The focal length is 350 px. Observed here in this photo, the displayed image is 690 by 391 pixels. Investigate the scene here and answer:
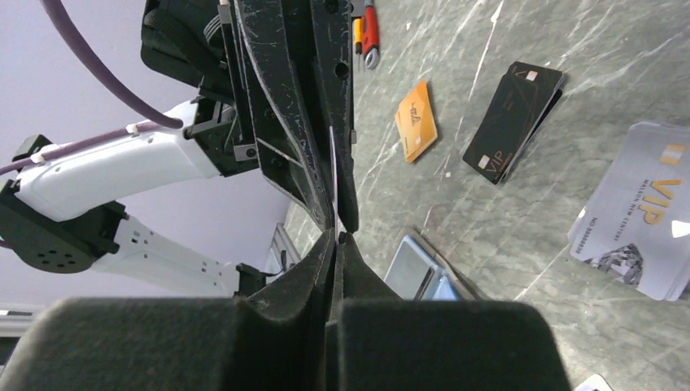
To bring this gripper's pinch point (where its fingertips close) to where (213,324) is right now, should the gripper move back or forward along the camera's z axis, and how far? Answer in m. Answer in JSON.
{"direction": "back", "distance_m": 0.118}

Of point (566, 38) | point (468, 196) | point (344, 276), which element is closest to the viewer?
point (344, 276)

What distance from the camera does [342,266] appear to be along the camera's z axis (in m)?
0.10

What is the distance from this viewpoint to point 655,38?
216 mm

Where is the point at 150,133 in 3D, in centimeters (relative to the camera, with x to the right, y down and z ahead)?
(-18.0, -5.4, 31.5)

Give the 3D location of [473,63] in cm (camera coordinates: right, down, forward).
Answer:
(12.6, -13.4, 36.0)

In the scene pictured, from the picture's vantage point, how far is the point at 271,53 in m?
0.17

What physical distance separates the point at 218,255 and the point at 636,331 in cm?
83.2

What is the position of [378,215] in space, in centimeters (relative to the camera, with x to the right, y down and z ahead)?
(3.6, 2.9, 47.0)

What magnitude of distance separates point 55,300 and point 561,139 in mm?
981

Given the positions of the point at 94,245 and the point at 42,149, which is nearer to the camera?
the point at 42,149

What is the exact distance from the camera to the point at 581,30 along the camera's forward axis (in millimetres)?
261

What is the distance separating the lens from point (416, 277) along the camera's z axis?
0.35 m

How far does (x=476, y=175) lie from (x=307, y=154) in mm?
212

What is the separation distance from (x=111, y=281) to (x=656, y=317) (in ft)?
3.05

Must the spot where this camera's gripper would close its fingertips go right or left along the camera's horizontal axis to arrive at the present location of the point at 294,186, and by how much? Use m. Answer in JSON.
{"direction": "left", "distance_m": 0.026}

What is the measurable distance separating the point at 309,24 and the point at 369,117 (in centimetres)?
38.2

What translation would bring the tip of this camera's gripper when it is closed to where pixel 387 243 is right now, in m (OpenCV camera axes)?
(0.051, 0.042, 0.288)

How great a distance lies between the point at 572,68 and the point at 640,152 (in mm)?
89

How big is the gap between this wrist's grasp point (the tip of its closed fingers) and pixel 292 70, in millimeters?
87

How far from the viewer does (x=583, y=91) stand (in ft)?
0.82

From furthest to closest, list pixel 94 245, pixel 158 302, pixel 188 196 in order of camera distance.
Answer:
1. pixel 188 196
2. pixel 94 245
3. pixel 158 302

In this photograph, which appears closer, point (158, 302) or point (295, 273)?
point (158, 302)

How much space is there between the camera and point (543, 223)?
258mm

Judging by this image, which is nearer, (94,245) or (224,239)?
(94,245)

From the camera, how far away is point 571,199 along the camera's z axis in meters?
0.24

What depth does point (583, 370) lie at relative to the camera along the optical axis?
0.21m
